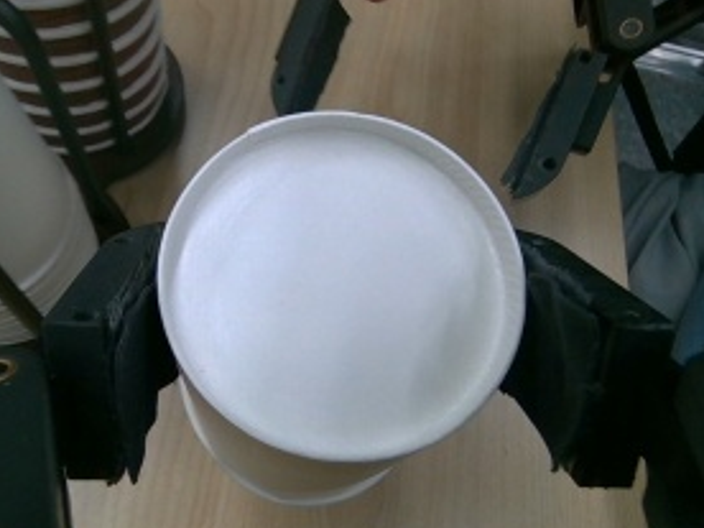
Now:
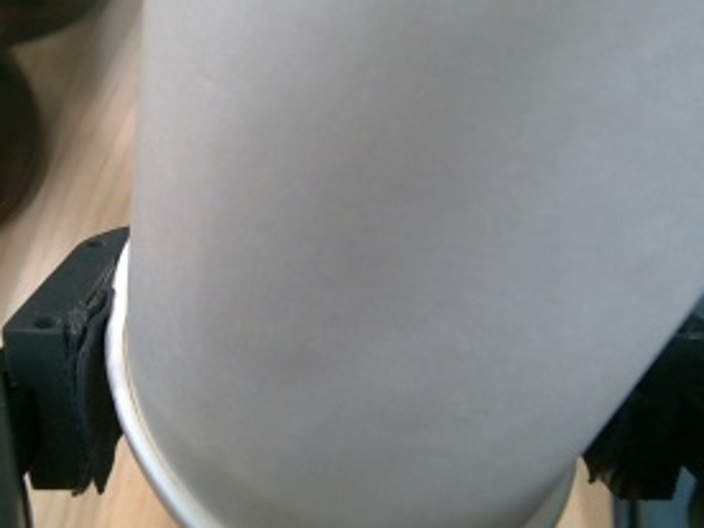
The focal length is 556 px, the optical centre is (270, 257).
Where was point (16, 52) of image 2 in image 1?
[112, 191]
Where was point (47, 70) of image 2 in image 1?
[138, 202]
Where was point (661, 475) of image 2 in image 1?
on the gripper
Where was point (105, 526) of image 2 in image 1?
out of view
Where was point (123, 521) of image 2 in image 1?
out of view
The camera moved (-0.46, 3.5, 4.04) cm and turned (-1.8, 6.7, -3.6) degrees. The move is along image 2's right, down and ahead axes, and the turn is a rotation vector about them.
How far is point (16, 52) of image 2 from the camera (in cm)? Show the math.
In image 1: (112, 191)
Lens distortion: small
Without the rotation = (112, 191) rotated by (1.8, -6.7, 3.6) degrees = (43, 158)
Shift in y = 158 - 52 = 106 px
Pixels from centre = 158 - 257 = -99 px
Depth = (focal length * move down - pixels from centre * move ahead) / shift = (556 * 3.5 - (-99) * 4.04) / 106 = (1946 - (-399.96)) / 106 = 2345.96 / 106 = 22.1 cm
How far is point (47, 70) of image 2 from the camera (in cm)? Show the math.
In image 1: (138, 202)
Lens distortion: small
Without the rotation = (138, 202) rotated by (1.8, -6.7, 3.6) degrees = (71, 171)
Shift in y = 171 - 70 = 101 px
Pixels from centre = 171 - 257 = -86 px
Depth = (focal length * move down - pixels from centre * move ahead) / shift = (556 * 3.5 - (-86) * 4.04) / 101 = (1946 - (-347.44)) / 101 = 2293.44 / 101 = 22.7 cm
